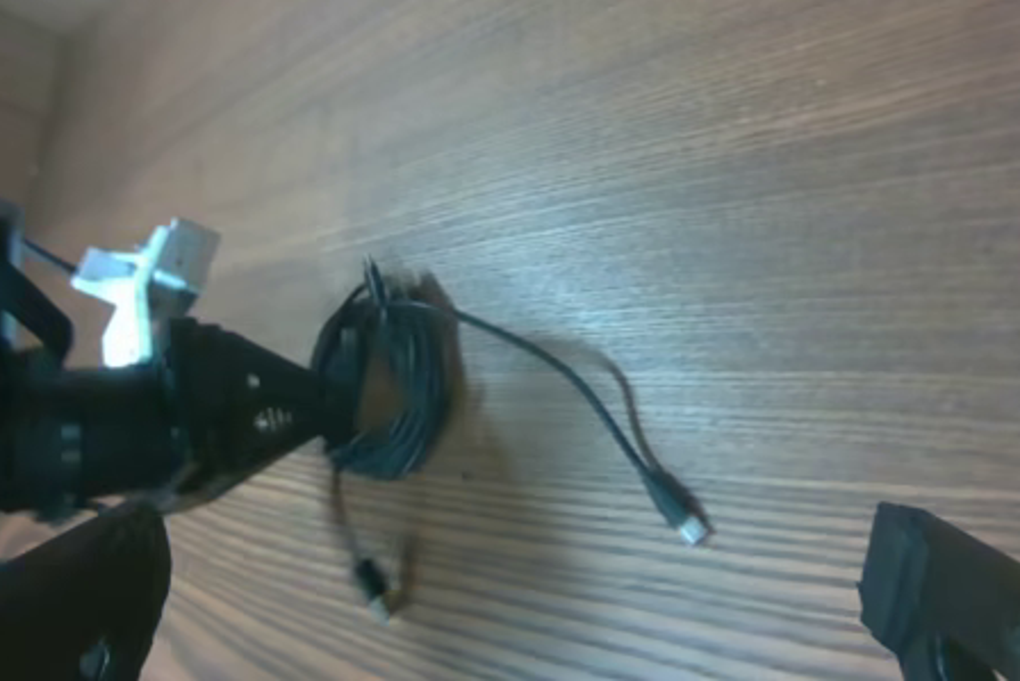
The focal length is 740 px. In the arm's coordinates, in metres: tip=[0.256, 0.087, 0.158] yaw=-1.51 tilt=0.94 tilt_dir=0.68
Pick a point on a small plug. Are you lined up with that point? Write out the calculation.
Small plug: pixel (675, 502)
Where the gripper would land if lowered vertically: (879, 511)
Gap right in the picture: about -0.069 m
Gap up in the picture: about 0.002 m
Picture right, in the arm's axes = (cos(yaw), sin(yaw)) = (cos(-1.51), sin(-1.51)) = (0.061, -0.998)
Picture up, in the arm's axes = (-sin(yaw), cos(yaw)) = (0.998, 0.061)
Move = gap right * picture right + gap up * picture up = -0.069 * (0.061, -0.998) + 0.002 * (0.998, 0.061) = (-0.002, 0.069) m
Target = tip + move = (0.256, 0.087) + (-0.002, 0.069) = (0.254, 0.156) m
Distance to move = sqrt((-0.002)^2 + 0.069^2) = 0.069 m
Lined up (within 0.02 m)? 0.069 >= 0.02, so no
